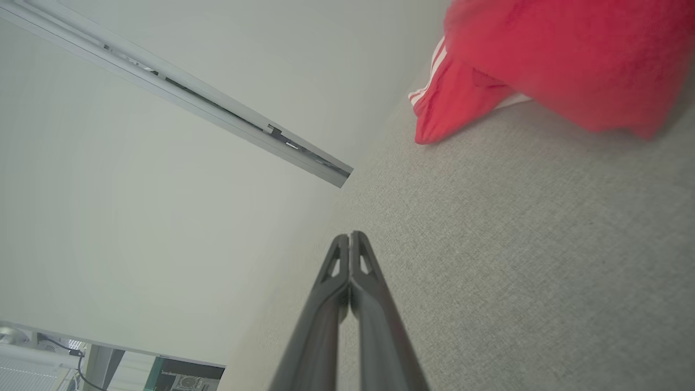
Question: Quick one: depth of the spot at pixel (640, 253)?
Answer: 10.2 cm

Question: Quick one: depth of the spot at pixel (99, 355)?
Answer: 85.9 cm

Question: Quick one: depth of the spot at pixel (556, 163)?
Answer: 14.5 cm

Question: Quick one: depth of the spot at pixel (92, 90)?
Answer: 48.3 cm

